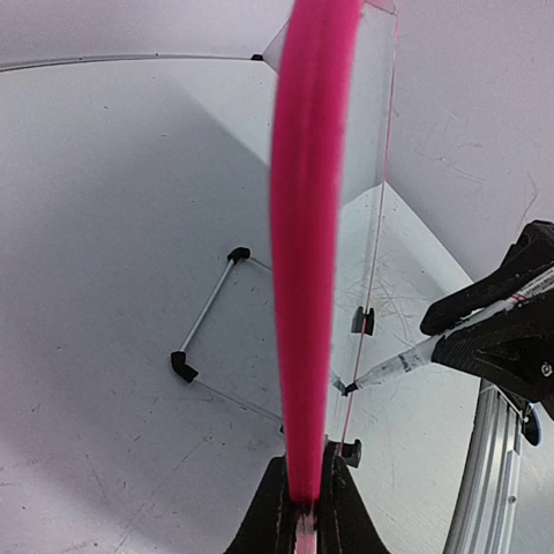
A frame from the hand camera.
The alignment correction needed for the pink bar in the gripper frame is 0.1 centimetres right and 9.5 centimetres up.
